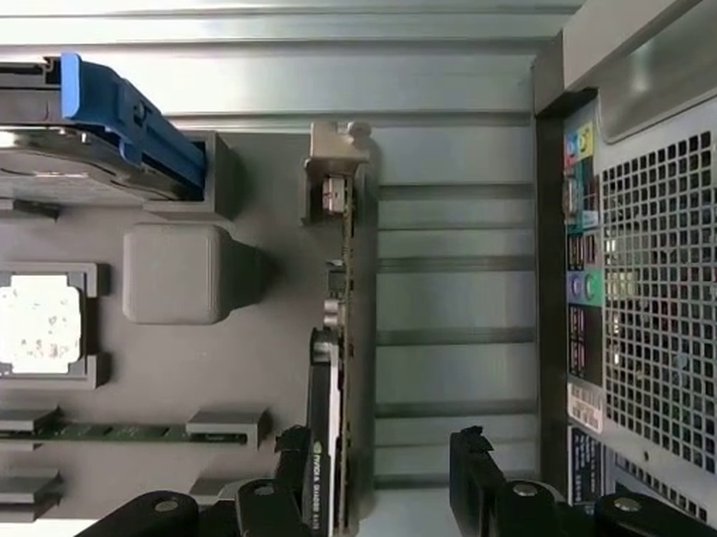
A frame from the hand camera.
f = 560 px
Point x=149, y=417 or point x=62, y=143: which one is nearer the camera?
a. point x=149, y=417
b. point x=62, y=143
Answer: b. point x=62, y=143
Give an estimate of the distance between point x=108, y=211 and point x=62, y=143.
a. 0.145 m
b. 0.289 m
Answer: a. 0.145 m
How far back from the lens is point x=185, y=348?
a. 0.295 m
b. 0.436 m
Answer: a. 0.295 m
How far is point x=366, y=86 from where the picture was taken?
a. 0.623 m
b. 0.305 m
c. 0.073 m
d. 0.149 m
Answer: b. 0.305 m
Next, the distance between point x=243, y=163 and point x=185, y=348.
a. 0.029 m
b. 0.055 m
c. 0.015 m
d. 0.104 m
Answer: d. 0.104 m
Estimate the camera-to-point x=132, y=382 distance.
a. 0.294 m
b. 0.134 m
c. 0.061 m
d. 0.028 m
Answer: a. 0.294 m
